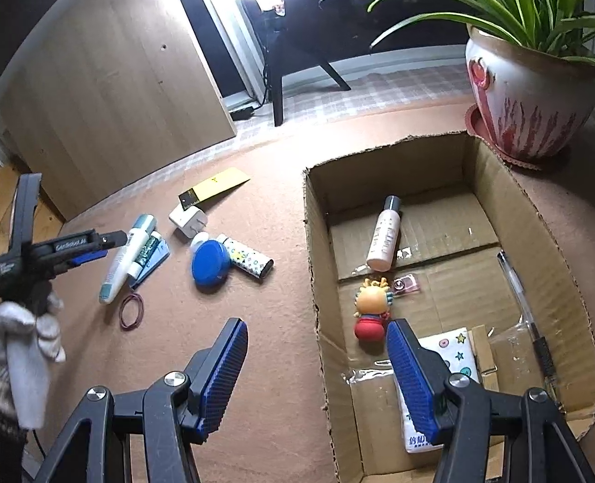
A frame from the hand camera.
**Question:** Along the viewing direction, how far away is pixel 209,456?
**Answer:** Looks like 0.191 metres.

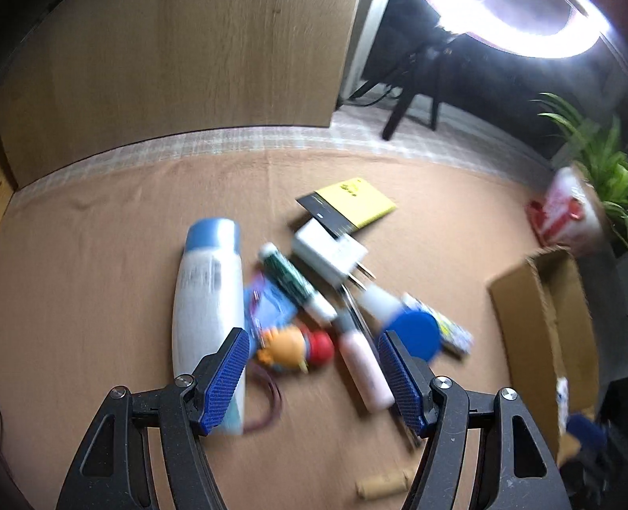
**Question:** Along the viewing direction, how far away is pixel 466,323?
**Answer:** Looks like 0.195 metres.

